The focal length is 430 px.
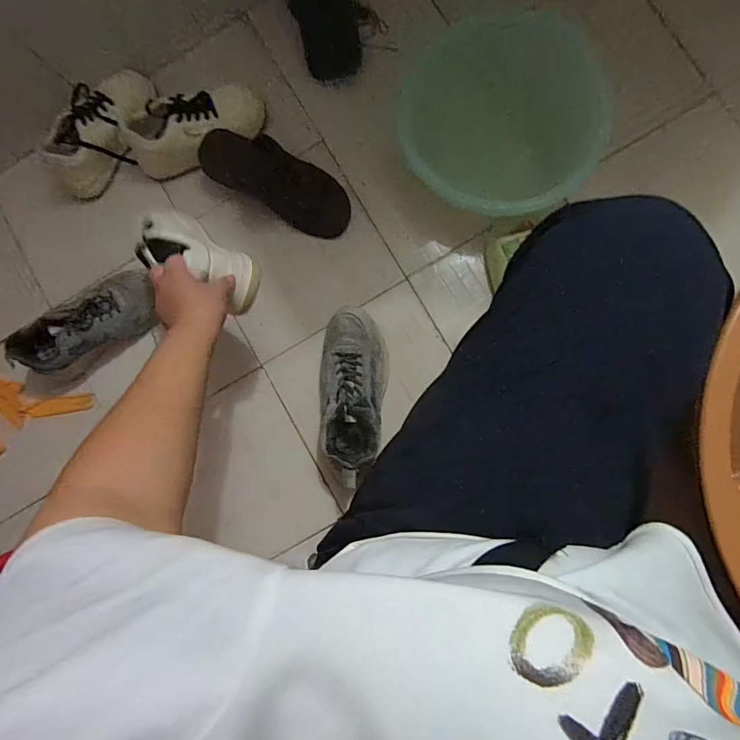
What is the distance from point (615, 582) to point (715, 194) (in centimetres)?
80.2

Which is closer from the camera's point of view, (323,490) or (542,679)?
(542,679)

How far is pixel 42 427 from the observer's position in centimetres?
83.1

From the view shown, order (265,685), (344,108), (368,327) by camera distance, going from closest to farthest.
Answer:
(265,685)
(368,327)
(344,108)

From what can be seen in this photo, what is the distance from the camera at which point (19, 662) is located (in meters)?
0.173

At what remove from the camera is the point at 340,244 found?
2.492ft

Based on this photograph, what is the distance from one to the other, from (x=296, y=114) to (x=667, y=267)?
72.3cm

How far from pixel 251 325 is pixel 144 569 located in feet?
1.939

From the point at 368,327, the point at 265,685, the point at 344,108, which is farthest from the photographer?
the point at 344,108

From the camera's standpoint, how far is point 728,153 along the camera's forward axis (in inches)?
29.33

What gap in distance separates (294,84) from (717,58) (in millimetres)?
742

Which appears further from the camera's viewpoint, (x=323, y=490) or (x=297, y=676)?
(x=323, y=490)

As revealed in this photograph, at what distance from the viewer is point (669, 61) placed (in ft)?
2.485

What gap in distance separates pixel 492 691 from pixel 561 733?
0.025m

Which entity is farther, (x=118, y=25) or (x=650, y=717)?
(x=118, y=25)

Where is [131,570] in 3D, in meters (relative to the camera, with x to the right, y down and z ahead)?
(-0.121, 0.102, 0.217)

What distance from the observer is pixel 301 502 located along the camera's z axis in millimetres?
753

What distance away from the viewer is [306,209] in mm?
745

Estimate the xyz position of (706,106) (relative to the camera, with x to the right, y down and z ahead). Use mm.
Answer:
(592, -463, 753)

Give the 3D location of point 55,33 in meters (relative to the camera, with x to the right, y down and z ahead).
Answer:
(-0.535, -0.572, 0.727)

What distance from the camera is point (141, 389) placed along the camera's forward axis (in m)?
0.377

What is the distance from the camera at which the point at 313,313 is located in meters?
0.764

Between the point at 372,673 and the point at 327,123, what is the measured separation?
859 mm
